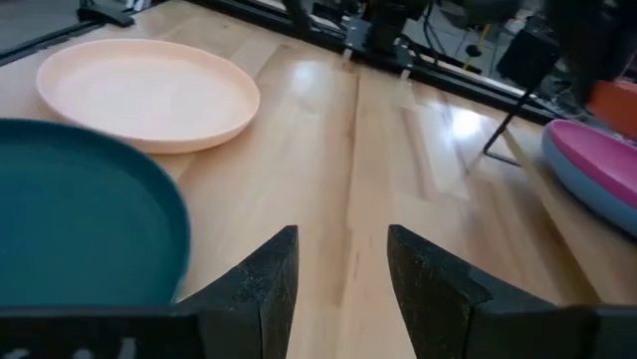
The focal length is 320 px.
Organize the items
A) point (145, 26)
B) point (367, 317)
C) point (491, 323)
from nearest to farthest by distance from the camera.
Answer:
point (491, 323), point (367, 317), point (145, 26)

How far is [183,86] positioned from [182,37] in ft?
0.434

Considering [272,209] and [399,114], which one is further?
[399,114]

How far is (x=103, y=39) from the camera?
36.7 centimetres

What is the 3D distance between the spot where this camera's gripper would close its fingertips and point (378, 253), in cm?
15.1

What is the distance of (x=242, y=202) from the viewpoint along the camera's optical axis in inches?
9.75

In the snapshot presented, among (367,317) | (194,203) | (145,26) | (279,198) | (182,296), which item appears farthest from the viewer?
(145,26)

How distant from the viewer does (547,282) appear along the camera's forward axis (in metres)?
0.281

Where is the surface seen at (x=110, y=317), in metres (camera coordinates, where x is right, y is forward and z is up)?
(-0.022, 0.034, -0.015)

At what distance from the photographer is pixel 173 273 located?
170mm

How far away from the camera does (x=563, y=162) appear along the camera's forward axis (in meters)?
0.303

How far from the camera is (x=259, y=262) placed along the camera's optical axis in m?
0.077

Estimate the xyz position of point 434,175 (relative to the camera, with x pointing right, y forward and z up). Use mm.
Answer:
(131, 358, 7)

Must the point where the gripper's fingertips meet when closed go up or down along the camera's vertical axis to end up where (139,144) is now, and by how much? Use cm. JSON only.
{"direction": "up", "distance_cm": 4.7}

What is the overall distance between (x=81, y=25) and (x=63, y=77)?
5.11 inches

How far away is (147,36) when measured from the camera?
15.87 inches

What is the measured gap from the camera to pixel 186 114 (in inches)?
12.15

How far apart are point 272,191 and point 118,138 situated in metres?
0.121

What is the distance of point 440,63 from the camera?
0.638 meters

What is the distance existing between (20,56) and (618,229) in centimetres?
57.7

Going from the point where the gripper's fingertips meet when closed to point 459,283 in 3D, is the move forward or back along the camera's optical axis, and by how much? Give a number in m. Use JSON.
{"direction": "back", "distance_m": 0.045}

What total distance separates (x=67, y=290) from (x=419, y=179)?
303 mm

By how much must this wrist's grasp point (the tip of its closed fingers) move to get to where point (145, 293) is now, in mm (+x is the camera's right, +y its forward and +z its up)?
(-100, 58, -40)

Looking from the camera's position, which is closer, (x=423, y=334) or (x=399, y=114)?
(x=423, y=334)

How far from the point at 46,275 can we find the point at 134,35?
1.103 ft

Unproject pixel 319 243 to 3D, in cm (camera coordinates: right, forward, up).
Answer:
(0.2, 24.0, -4.6)

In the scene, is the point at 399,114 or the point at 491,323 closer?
the point at 491,323
